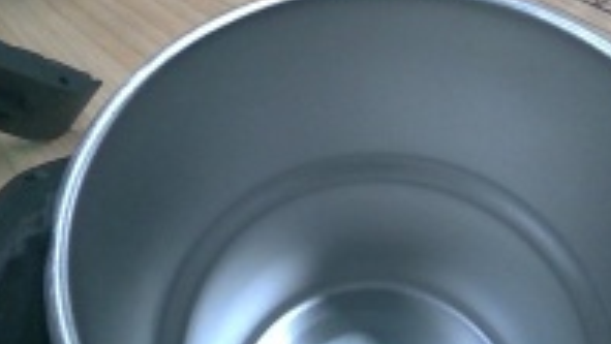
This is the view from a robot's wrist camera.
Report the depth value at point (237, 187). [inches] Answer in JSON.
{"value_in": 3.9}
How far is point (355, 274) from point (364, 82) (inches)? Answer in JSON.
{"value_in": 1.5}
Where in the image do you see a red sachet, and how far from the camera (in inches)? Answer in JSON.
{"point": null, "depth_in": null}
